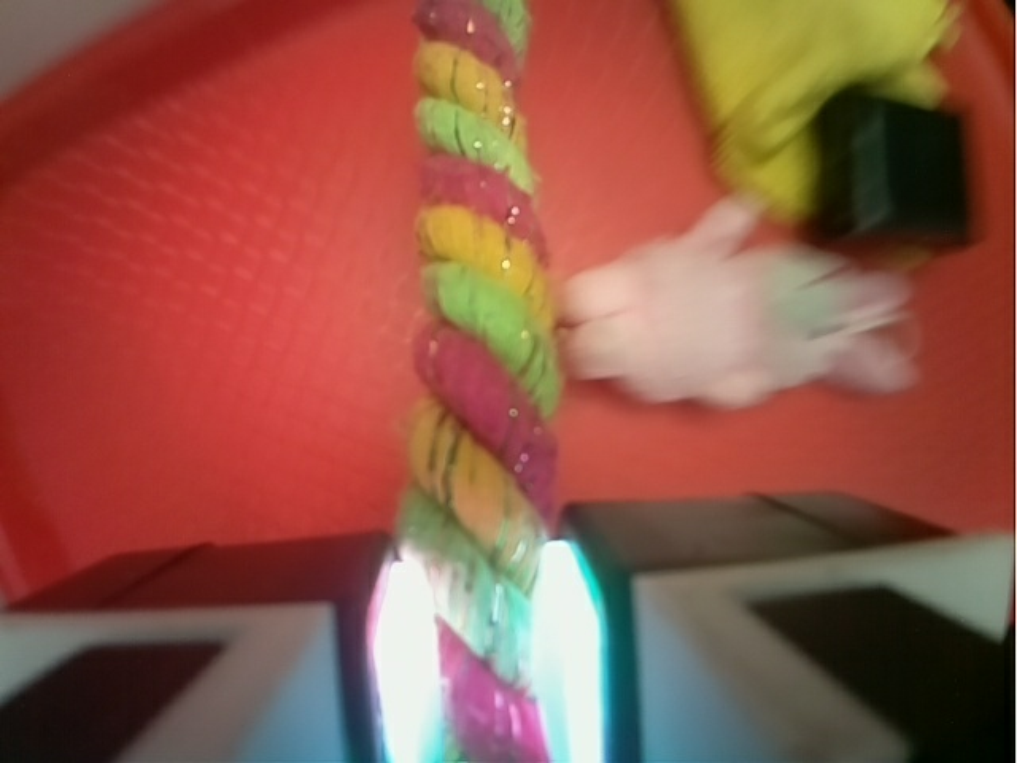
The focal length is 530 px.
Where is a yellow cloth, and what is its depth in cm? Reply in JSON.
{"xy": [787, 78], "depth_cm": 13.8}
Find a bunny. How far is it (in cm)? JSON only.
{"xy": [715, 328], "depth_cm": 12.5}
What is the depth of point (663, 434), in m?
0.157
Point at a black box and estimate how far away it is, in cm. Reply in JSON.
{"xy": [890, 166], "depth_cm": 13.3}
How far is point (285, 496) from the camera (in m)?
0.156
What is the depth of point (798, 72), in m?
0.137
